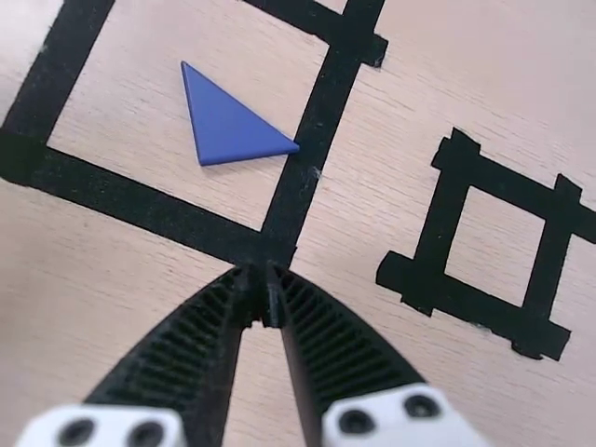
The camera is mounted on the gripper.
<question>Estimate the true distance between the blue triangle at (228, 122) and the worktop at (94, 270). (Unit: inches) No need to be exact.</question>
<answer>3 in</answer>
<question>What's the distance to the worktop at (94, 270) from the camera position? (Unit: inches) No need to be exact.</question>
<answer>7 in</answer>
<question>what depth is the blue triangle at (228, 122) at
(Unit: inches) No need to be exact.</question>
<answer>8 in</answer>
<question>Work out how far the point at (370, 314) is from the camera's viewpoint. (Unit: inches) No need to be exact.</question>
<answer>8 in</answer>
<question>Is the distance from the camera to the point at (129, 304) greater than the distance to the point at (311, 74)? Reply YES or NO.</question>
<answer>NO</answer>
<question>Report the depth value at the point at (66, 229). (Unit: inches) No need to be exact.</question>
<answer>7 in</answer>
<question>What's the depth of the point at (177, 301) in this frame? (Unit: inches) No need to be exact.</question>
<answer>7 in</answer>
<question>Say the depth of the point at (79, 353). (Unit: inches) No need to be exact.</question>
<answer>7 in</answer>
